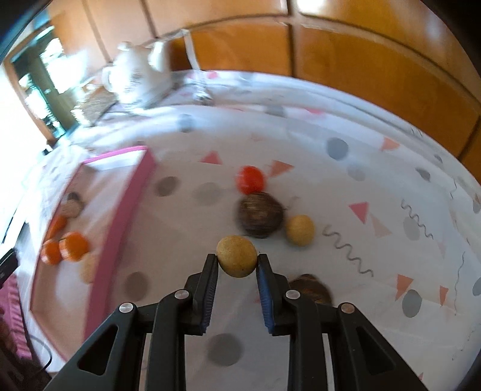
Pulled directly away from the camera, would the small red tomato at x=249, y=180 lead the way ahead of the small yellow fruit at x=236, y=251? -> yes
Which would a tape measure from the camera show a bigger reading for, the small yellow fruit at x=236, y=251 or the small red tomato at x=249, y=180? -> the small red tomato
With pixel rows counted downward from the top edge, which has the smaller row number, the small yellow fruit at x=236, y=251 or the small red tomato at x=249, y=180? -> the small red tomato
